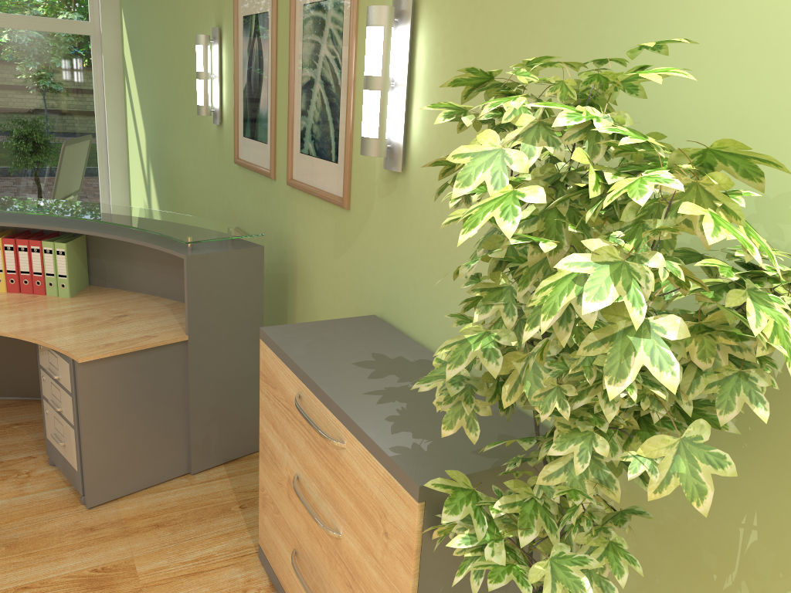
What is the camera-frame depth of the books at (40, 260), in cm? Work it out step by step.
Edges: (49, 233), (35, 294)
Actual size across the view ≈ 32.5 cm
Size in pixels = sqrt((49 - 35)^2 + (294 - 233)^2) = 63 px
Focal length ≈ 690 px
Distance = focal length * actual size / size in pixels = 690 * 32.5 / 63 = 356.0 cm
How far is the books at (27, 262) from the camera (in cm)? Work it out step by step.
Edges: (31, 230), (21, 293)
Actual size across the view ≈ 33.2 cm
Size in pixels = sqrt((31 - 21)^2 + (293 - 230)^2) = 64 px
Distance = focal length * actual size / size in pixels = 690 * 33.2 / 64 = 357.9 cm
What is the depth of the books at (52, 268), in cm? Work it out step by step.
Edges: (62, 234), (48, 295)
Actual size across the view ≈ 32.6 cm
Size in pixels = sqrt((62 - 48)^2 + (295 - 234)^2) = 63 px
Distance = focal length * actual size / size in pixels = 690 * 32.6 / 63 = 357.0 cm
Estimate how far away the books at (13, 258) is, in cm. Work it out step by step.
Edges: (17, 232), (7, 292)
Actual size across the view ≈ 31.8 cm
Size in pixels = sqrt((17 - 7)^2 + (292 - 232)^2) = 61 px
Distance = focal length * actual size / size in pixels = 690 * 31.8 / 61 = 359.7 cm
